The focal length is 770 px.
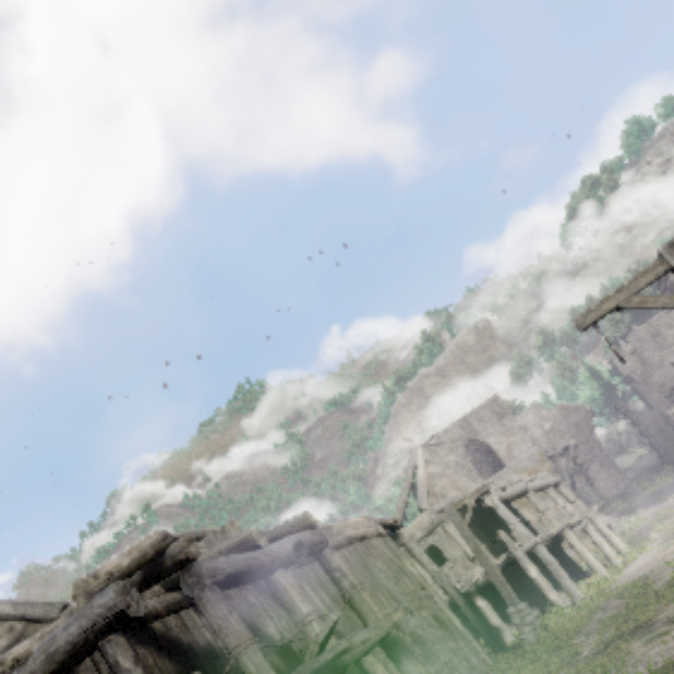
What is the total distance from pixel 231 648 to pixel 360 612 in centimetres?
464

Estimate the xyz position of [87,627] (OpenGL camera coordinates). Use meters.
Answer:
(-3.20, -3.74, -8.98)

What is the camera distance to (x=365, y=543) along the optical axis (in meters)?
23.3

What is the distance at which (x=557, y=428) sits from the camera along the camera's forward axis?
73.6 metres

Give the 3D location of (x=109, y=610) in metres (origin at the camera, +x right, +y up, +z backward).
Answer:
(-2.87, -3.47, -8.91)

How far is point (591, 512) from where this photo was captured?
38.0 meters

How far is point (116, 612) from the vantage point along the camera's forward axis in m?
8.91

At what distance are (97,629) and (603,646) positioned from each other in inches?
415

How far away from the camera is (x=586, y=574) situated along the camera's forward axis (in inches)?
1580

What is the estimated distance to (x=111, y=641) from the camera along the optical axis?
8895 mm

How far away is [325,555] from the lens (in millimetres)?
15146

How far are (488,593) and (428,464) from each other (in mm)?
7210

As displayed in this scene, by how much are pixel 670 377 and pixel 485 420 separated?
1073 inches

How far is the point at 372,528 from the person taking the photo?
24.3 m

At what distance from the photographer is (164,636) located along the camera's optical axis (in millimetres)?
12792

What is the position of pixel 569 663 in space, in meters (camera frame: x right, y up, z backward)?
(4.47, -6.46, -14.96)
